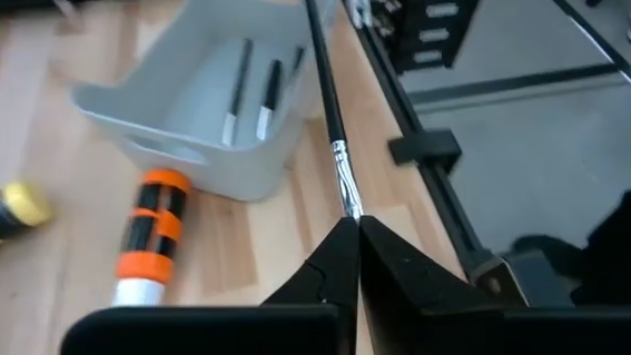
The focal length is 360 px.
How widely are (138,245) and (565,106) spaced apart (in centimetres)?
173.3

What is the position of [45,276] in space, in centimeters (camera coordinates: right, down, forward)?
(-18.6, 6.8, 25.3)

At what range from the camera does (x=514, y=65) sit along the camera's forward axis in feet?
5.258

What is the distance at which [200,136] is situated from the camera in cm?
31.5

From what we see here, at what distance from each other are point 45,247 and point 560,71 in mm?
1930

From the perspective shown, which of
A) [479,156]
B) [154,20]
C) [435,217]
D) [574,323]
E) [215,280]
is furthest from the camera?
[479,156]

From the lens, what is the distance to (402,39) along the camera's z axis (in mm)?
552

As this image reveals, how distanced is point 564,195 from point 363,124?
1245mm

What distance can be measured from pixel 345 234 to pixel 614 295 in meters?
0.975

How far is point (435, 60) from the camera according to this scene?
600mm

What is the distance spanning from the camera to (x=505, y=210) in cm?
120.9

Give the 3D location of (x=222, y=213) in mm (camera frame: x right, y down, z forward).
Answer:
(-71, 27, 278)

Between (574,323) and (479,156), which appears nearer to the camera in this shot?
(574,323)

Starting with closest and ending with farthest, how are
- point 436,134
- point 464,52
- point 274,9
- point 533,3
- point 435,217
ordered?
point 435,217 < point 436,134 < point 274,9 < point 464,52 < point 533,3

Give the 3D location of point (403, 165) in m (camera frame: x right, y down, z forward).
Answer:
(0.074, -0.010, 0.300)

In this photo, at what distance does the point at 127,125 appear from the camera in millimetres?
220

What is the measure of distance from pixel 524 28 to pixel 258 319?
2157 millimetres

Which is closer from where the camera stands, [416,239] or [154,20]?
[416,239]

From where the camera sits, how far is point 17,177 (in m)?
0.297

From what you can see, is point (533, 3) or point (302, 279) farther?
point (533, 3)

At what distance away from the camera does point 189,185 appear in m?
0.270

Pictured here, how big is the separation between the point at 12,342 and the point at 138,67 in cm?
20.1

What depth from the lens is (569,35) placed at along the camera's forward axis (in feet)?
5.661
